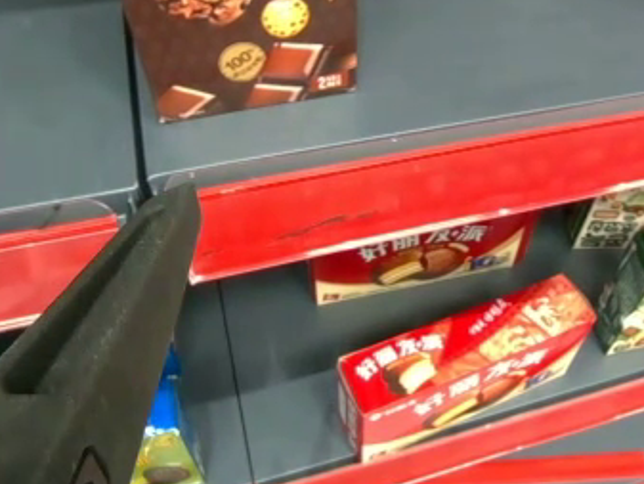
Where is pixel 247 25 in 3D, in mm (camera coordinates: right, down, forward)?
(-30, -91, 265)

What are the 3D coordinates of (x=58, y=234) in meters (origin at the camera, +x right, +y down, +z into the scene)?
(-0.104, -0.003, 0.265)

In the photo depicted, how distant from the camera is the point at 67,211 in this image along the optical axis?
0.880 ft

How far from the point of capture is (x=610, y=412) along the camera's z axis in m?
0.691

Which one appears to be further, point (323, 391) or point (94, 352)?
point (323, 391)

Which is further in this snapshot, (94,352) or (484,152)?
(484,152)

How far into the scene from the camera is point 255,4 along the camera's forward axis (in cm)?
25.8

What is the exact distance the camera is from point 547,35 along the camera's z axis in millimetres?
333

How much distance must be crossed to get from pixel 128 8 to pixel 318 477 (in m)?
0.489

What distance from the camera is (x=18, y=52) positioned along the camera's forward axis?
0.324 metres

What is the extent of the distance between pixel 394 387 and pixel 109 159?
1.130ft

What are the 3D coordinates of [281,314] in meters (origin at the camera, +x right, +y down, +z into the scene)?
(-0.042, 0.081, 0.723)

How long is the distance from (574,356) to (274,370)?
0.324m

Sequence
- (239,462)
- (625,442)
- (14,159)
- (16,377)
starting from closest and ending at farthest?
(16,377) < (14,159) < (239,462) < (625,442)

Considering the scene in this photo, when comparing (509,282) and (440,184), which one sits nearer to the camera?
(440,184)

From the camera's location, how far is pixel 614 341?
0.726m

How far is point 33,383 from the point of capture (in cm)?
8.3

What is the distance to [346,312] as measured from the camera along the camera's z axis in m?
0.720

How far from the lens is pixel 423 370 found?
555 millimetres

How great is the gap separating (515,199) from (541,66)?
0.074 m

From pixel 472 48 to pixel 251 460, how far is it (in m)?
0.454

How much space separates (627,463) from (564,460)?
103mm

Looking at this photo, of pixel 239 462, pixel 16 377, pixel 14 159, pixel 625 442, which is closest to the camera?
pixel 16 377
